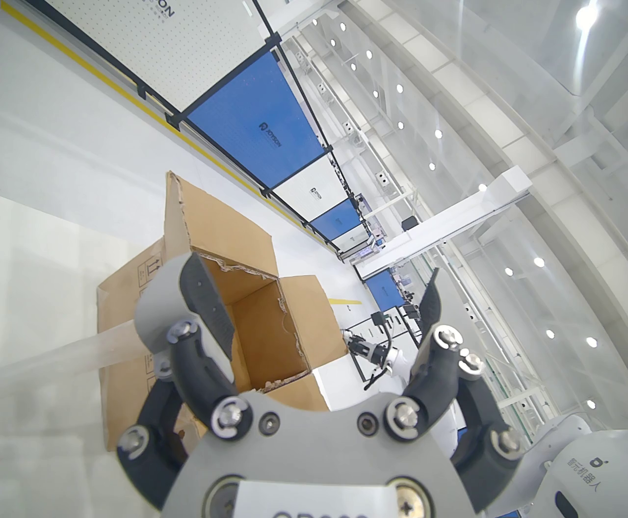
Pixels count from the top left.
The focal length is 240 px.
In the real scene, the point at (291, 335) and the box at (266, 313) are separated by 84 mm, point to point.
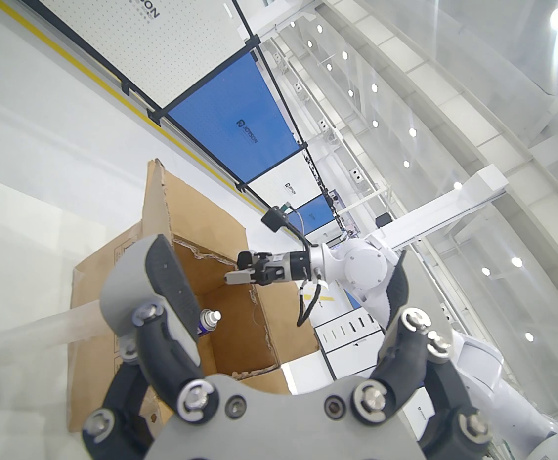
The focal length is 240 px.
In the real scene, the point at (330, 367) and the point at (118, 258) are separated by 3175 mm, point to point.
